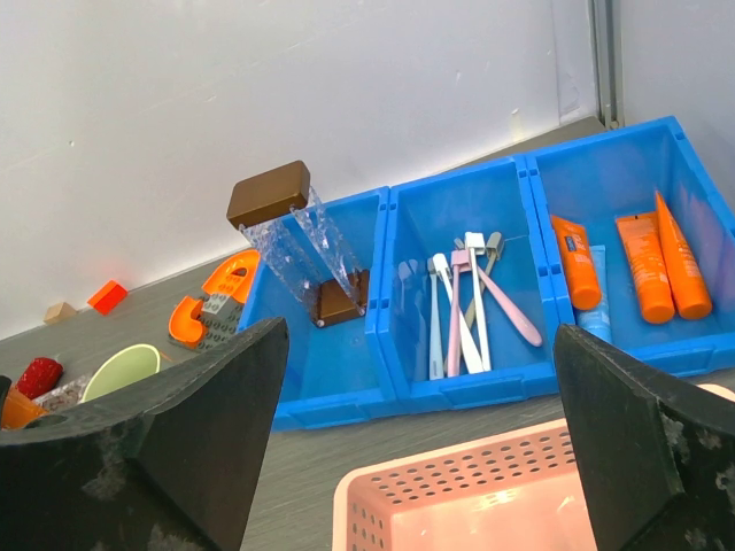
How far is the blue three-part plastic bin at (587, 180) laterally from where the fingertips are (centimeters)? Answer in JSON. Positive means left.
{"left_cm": -18}
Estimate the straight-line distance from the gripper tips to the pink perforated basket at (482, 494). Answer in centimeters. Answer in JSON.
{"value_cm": 32}
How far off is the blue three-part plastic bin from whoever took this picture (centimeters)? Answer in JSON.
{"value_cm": 54}
